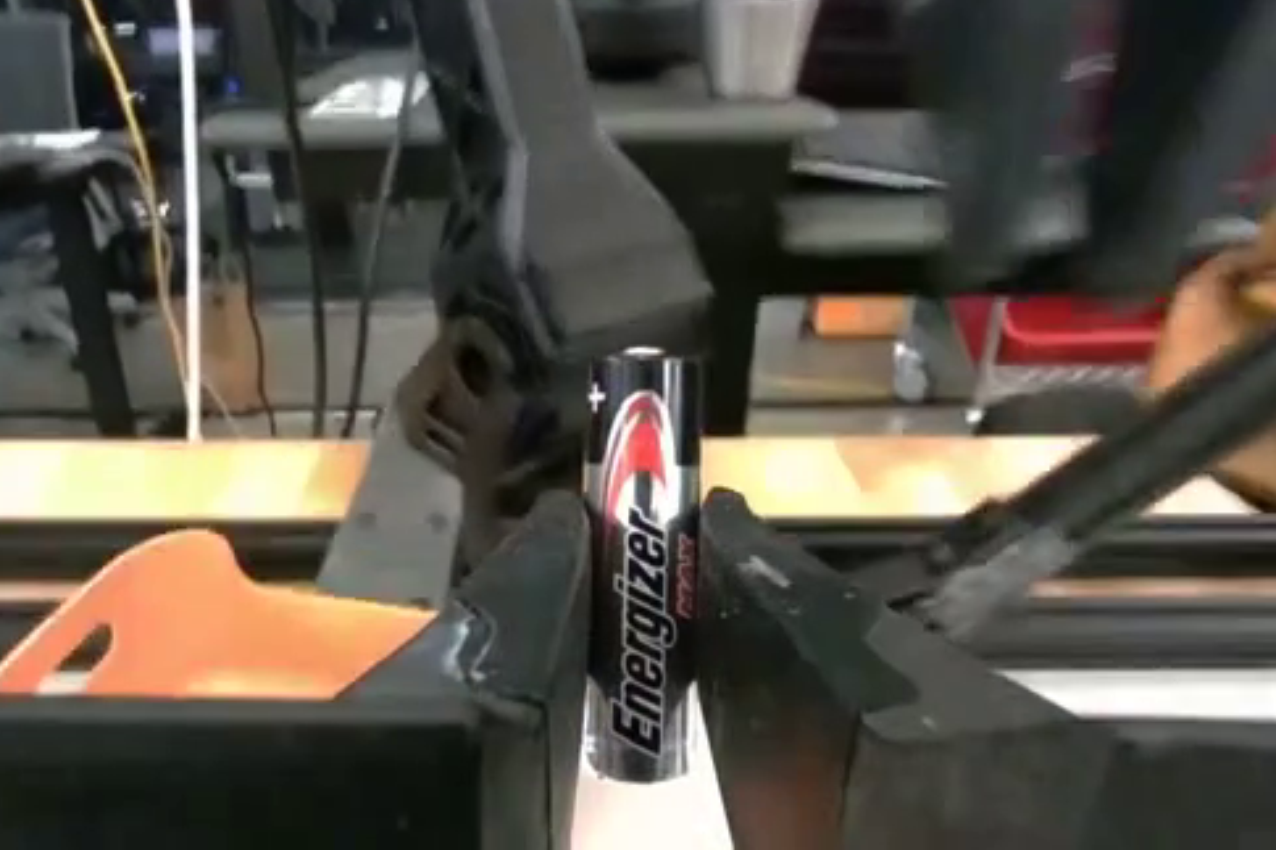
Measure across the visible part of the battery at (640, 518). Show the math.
True size ≈ 4.8 cm
Endpoints: (632, 780), (646, 351)
Size in the image = √((646 - 632)² + (780 - 351)²) = 429 px
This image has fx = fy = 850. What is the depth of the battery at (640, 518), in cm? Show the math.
Depth = focal length · true size / size in the image = 850 · 4.8 / 429 = 9.5 cm
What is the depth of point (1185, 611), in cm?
31.7
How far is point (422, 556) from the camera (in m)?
0.33
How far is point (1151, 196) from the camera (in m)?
0.10
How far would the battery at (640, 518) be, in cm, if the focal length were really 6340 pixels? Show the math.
Depth = focal length · true size / size in the image = 6340 · 4.8 / 429 = 70.9 cm
